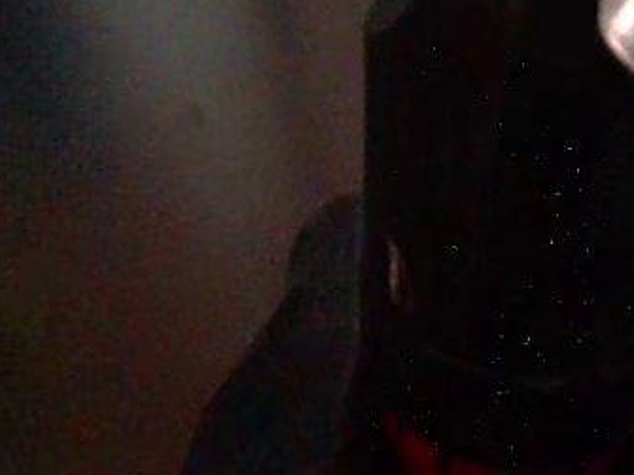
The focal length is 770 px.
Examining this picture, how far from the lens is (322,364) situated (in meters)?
0.065

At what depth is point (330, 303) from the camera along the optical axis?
71mm

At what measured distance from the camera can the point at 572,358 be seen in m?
0.056

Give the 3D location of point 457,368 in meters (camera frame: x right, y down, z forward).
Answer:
(0.011, 0.010, 0.058)

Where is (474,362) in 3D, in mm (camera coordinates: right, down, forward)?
(12, 9, 57)

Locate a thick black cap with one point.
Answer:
(525, 180)

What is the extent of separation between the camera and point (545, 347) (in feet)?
0.183

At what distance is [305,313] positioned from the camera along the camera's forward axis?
0.232 feet

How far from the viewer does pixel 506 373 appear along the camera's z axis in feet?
0.187

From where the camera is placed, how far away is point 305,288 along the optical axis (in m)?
0.074

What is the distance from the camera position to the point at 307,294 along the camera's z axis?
0.073m
